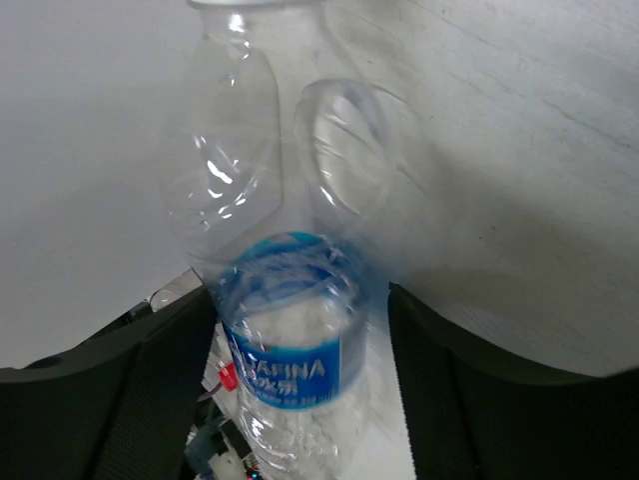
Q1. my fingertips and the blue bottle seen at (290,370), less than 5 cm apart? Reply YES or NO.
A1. YES

